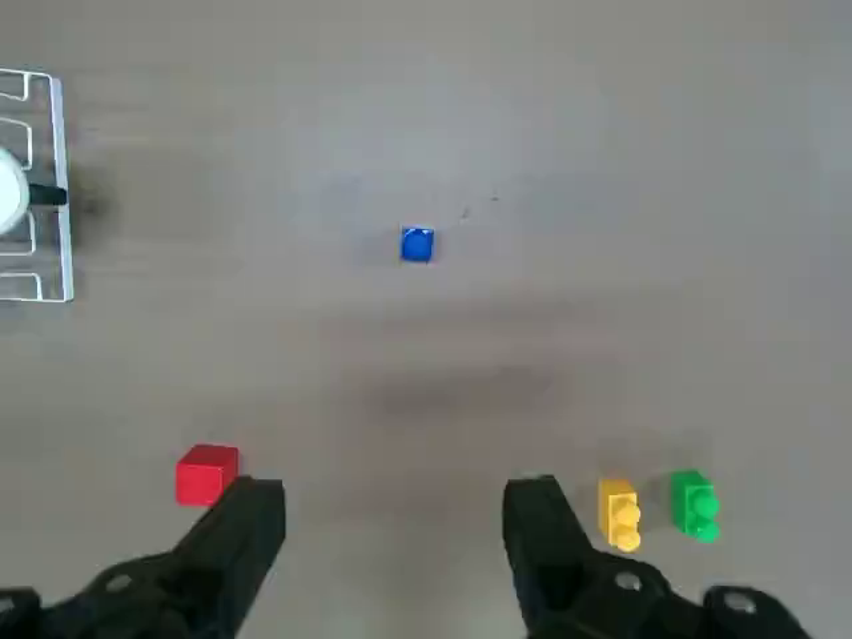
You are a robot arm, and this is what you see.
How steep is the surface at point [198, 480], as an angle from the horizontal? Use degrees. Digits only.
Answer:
1
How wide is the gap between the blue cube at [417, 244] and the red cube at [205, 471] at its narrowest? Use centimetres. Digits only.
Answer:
28.3
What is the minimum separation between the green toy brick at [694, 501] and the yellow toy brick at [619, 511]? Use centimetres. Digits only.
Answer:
4.8
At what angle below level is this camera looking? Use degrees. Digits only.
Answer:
80
